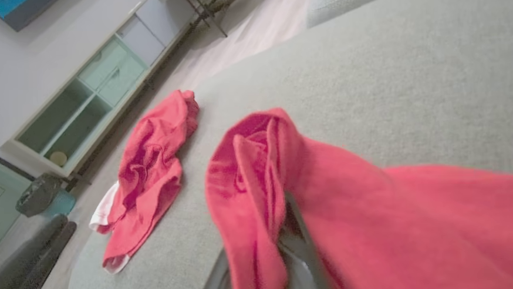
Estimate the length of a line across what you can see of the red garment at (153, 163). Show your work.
Actual size ≈ 26.6 cm
Opposite edges: (117, 271), (178, 90)
Apparent size = √((178 − 117)² + (271 − 90)²) = 191 px
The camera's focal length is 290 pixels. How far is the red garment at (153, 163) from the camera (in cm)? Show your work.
Depth = focal length × actual size / apparent size = 290 × 26.6 / 191 = 40.4 cm
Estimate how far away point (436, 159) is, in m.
0.176
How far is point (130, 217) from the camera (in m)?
0.382
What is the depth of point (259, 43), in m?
1.614
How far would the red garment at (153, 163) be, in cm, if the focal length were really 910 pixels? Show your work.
Depth = focal length × actual size / apparent size = 910 × 26.6 / 191 = 126.7 cm
